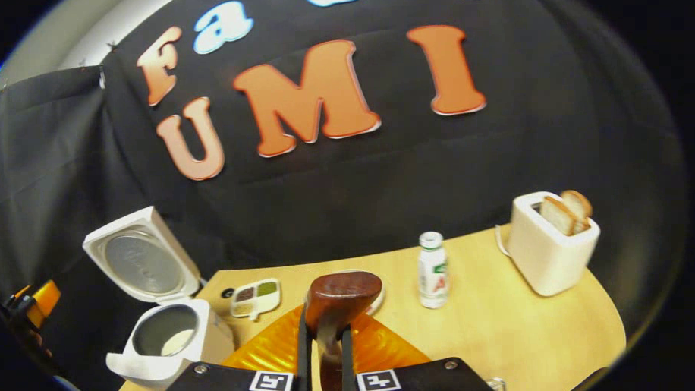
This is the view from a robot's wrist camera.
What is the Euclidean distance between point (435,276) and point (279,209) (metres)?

0.514 metres

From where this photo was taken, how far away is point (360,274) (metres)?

0.097 metres

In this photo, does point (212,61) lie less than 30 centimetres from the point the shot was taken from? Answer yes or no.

no

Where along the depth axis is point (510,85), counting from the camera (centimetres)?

51.2 centimetres

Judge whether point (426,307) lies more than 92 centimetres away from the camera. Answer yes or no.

no

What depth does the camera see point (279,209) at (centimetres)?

73.4 centimetres

